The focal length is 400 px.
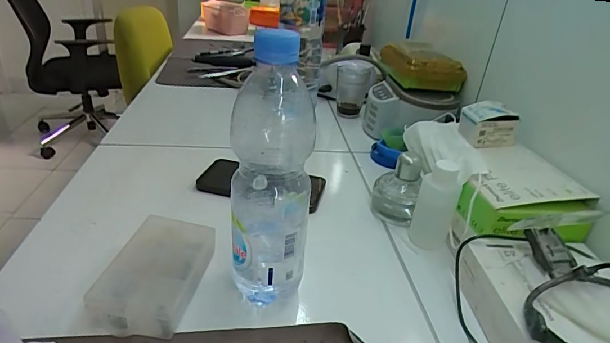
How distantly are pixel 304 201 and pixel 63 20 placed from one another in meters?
2.47

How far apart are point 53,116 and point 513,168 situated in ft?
8.40

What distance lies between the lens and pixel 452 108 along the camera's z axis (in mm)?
648

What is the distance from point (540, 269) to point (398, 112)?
1.177 ft

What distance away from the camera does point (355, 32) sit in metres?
1.15

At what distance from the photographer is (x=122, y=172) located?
584 mm

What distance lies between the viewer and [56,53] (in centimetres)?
198.9

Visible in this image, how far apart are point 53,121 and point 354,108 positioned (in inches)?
86.78

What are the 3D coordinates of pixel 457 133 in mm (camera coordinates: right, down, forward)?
(211, -52, 550)

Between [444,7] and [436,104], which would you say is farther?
[444,7]

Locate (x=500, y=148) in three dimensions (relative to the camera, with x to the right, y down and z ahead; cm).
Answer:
(25.0, -3.0, 50.9)

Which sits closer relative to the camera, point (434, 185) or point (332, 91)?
point (434, 185)

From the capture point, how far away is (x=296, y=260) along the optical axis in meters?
0.35

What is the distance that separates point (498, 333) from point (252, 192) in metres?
0.26

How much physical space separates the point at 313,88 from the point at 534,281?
531 mm

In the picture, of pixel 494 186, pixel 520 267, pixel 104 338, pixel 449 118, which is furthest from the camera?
pixel 449 118

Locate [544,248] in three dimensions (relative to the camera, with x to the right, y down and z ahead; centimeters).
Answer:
(21.9, 7.0, 36.3)

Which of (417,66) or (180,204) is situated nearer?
(180,204)

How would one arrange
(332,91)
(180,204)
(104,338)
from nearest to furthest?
(104,338)
(180,204)
(332,91)

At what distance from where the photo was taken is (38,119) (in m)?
2.37

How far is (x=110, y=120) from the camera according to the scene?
234.8cm

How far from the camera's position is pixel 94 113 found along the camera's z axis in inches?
90.69

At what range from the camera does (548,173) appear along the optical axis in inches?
17.69
